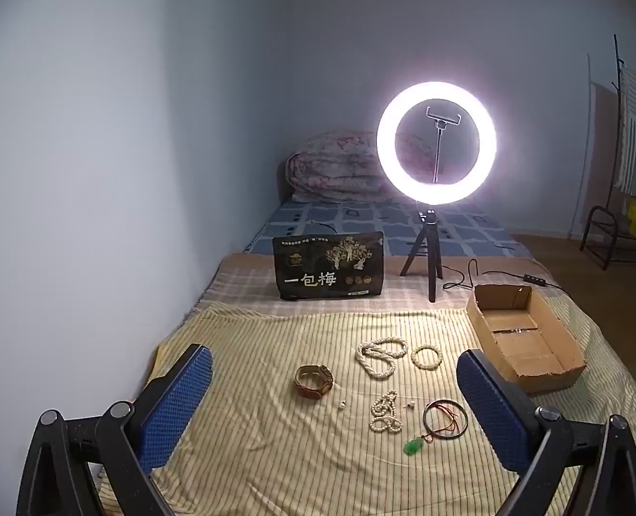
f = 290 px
Question: Can you tell me whether the spot at pixel (x=116, y=122) or the spot at pixel (x=288, y=502) is closer to the camera?
(A) the spot at pixel (x=116, y=122) (B) the spot at pixel (x=288, y=502)
Answer: (B)

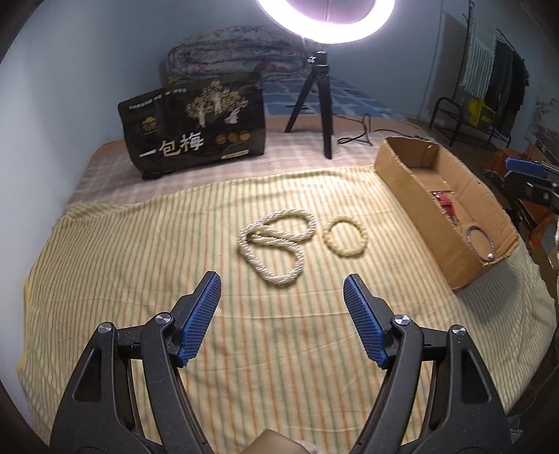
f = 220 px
Question: Can you tell me whether the spot at pixel (x=391, y=269) or the spot at pixel (x=190, y=47) is closer to the camera?
(A) the spot at pixel (x=391, y=269) (B) the spot at pixel (x=190, y=47)
Answer: (A)

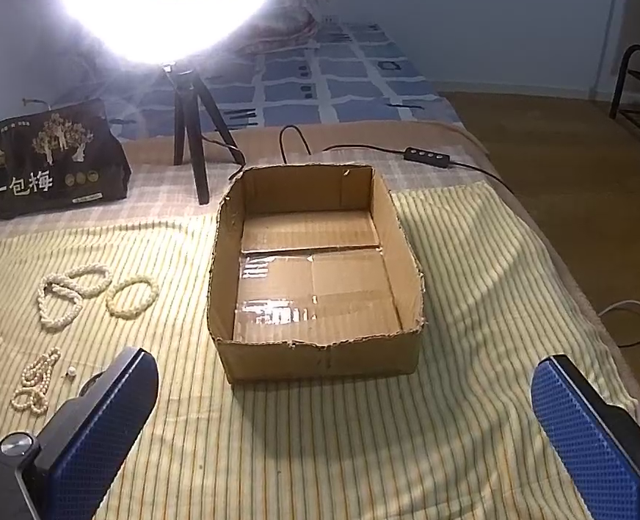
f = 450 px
Question: Can you tell me whether the spot at pixel (x=254, y=489) or the spot at pixel (x=540, y=156) is closer to the camera?
(A) the spot at pixel (x=540, y=156) (B) the spot at pixel (x=254, y=489)
Answer: (B)

